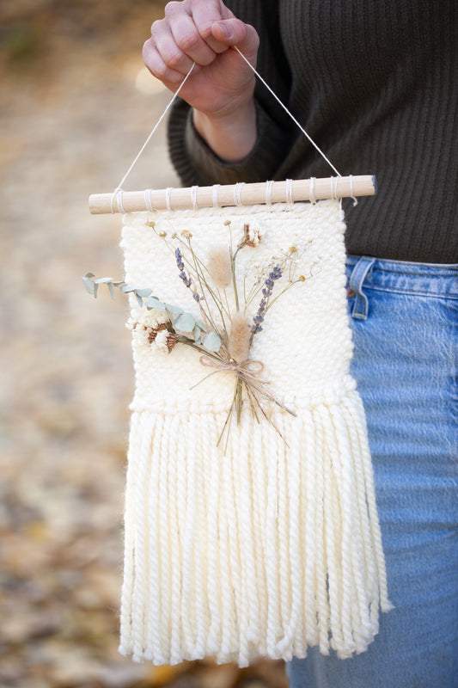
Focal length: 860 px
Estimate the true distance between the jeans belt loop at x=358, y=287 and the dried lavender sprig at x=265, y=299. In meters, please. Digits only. 0.112
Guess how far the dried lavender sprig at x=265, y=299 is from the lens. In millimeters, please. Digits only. 731
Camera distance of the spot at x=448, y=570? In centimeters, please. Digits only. 77.9
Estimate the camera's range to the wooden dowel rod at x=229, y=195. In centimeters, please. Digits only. 71.9
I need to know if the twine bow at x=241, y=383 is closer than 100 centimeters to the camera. yes
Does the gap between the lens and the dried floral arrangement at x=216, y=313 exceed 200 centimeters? no
